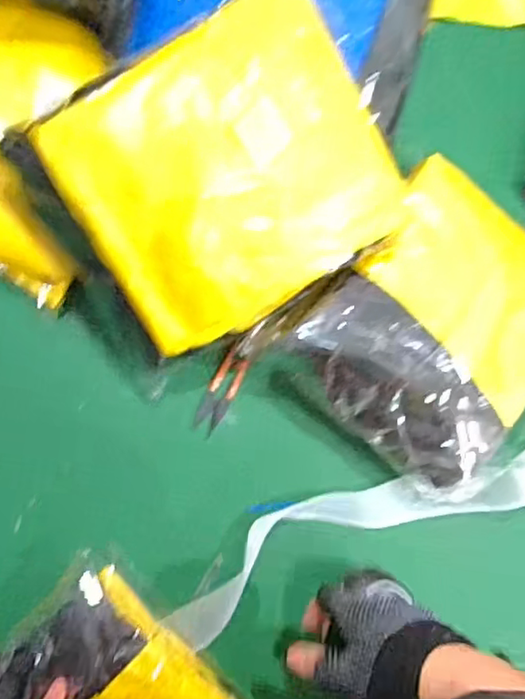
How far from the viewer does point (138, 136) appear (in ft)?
1.525

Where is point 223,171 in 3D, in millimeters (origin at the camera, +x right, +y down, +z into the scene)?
(-31, -136, 486)

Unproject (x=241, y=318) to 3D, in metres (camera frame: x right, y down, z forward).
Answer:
(-0.018, -0.025, 0.526)

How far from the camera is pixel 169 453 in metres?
0.597

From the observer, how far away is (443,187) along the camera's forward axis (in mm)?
617

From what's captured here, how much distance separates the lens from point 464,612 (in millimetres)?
654

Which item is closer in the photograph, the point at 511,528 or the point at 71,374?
the point at 71,374

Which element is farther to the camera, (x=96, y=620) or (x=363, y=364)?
(x=363, y=364)

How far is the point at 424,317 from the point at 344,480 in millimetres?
178

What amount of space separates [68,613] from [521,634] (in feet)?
1.574

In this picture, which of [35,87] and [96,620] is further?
[35,87]

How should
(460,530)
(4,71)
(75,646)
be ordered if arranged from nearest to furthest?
1. (75,646)
2. (4,71)
3. (460,530)

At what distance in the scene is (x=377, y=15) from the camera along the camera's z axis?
0.562 m

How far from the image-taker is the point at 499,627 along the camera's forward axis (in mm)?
650

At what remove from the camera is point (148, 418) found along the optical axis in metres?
0.596

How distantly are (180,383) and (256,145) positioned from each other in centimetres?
23.4

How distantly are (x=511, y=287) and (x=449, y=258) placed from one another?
0.277 ft

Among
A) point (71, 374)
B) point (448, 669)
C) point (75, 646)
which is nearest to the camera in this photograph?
point (448, 669)

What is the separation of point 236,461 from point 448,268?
0.896 feet

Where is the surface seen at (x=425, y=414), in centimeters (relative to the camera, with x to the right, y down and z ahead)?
(15.1, 6.1, 57.1)

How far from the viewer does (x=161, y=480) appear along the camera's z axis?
0.593 metres

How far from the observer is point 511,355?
59.5 centimetres
